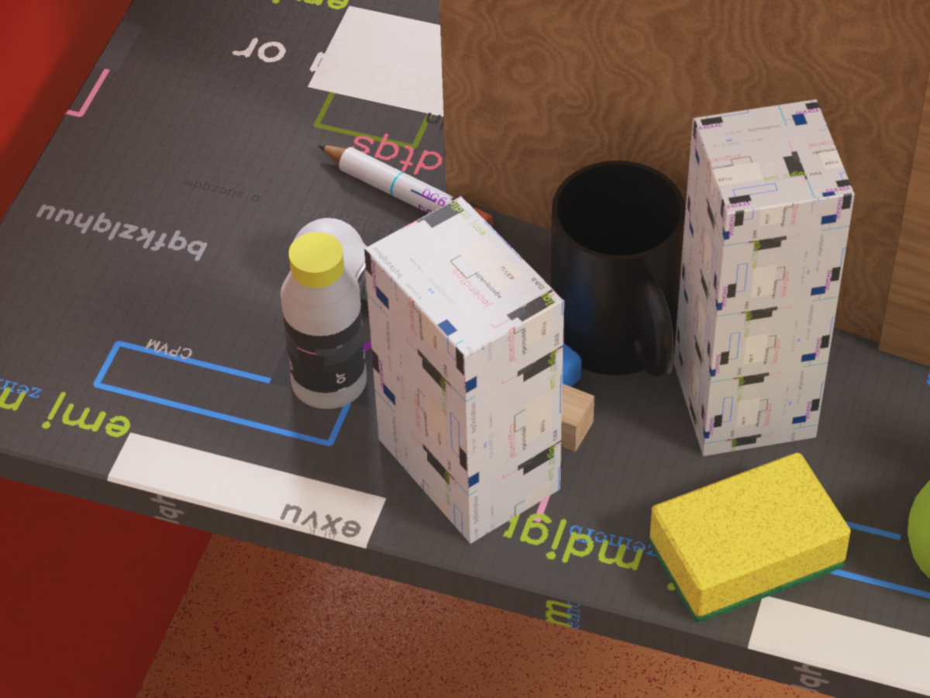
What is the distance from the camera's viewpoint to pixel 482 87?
1.415m

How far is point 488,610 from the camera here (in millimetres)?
2184

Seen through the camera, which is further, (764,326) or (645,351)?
(645,351)

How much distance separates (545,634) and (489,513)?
2.816ft

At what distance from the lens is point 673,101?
1.351m

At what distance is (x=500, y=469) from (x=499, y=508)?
1.41 inches

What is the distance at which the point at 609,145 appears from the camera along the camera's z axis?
4.601 ft

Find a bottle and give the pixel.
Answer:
[323,323]

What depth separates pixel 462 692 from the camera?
213.1 cm

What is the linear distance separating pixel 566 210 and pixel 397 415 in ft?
0.520

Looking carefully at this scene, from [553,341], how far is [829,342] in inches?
6.50

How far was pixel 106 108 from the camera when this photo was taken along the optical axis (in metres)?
1.558

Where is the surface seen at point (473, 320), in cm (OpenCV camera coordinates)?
(0.5, -1.4, 122.2)

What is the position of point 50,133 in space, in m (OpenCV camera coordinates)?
(-0.287, -0.149, 1.659)

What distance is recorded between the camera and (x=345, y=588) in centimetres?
220.2

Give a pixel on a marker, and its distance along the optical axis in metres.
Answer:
[392, 180], 1.493 metres

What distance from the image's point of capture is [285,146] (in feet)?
5.029

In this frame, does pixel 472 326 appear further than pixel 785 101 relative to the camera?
No

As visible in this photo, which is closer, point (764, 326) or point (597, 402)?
point (764, 326)
